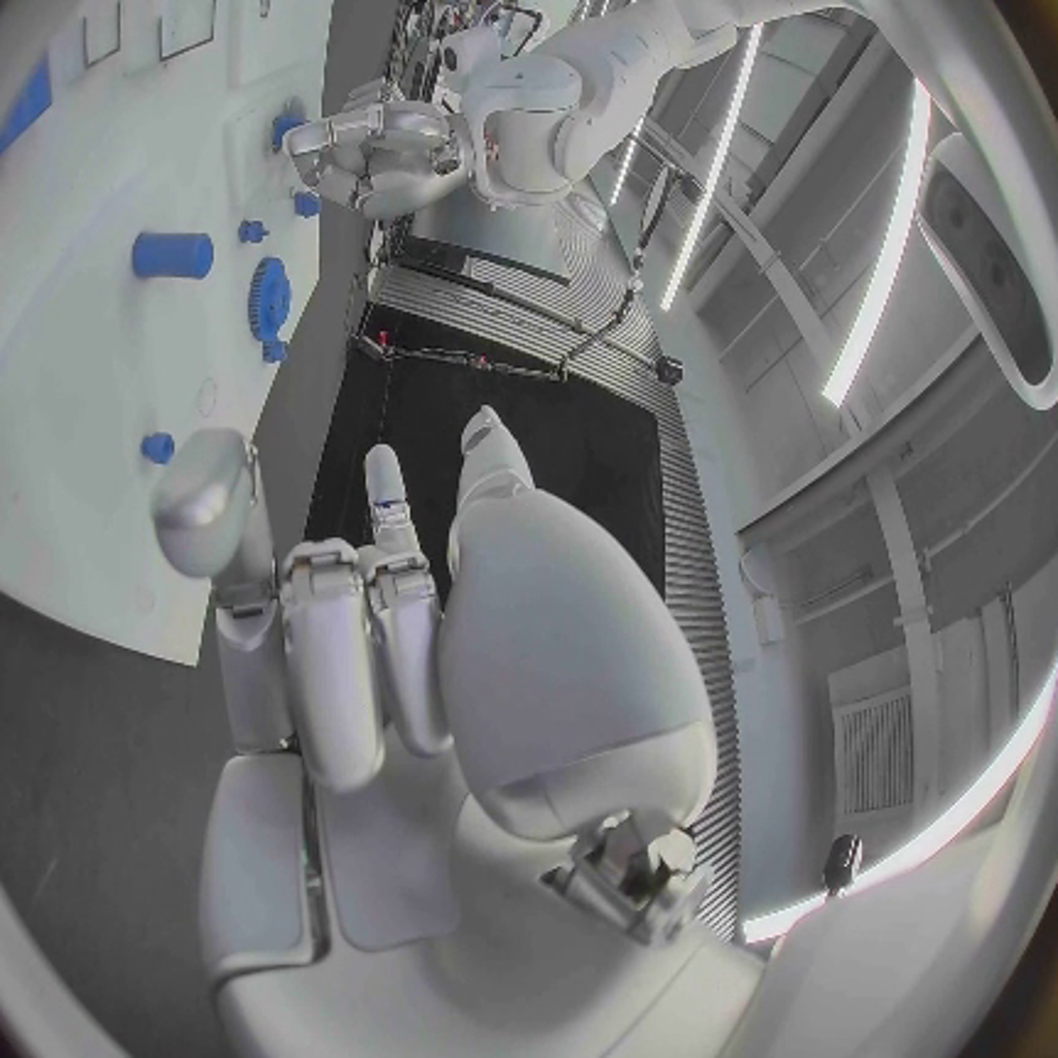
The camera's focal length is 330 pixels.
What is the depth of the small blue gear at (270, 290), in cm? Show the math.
Real size: about 5.7 cm
Opposite edges: (270, 258), (270, 339)
Size in pixels = 339 - 258 = 81 px
Depth = focal length * real size / size in pixels = 330 * 5.7 / 81 = 23.2 cm
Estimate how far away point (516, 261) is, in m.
0.623
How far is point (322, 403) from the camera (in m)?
0.569
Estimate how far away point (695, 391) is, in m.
2.208
